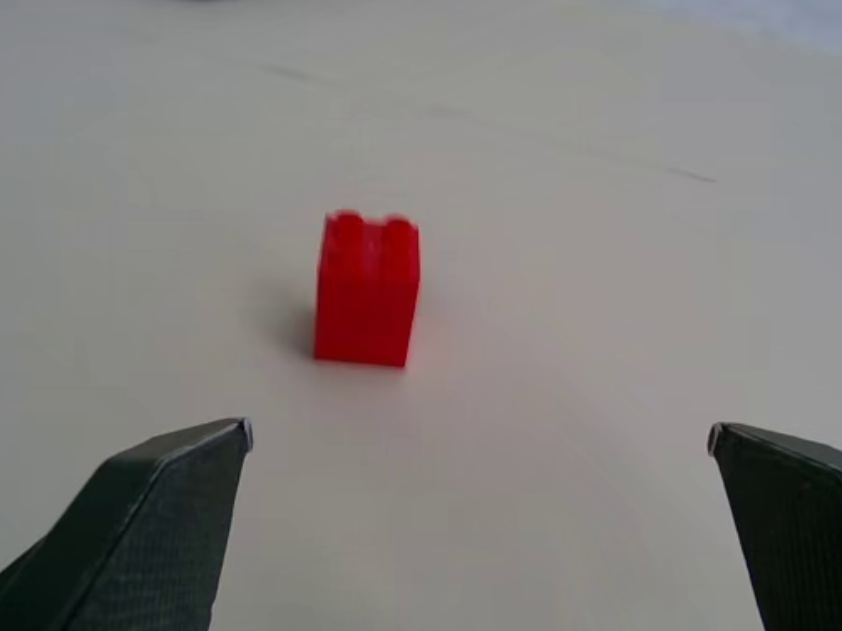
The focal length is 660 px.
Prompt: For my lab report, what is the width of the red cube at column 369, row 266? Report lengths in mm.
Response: It measures about 30mm.

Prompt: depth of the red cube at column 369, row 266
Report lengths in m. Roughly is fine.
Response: Approximately 0.20m.

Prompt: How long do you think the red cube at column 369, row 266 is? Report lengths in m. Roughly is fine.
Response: It measures roughly 0.05m.

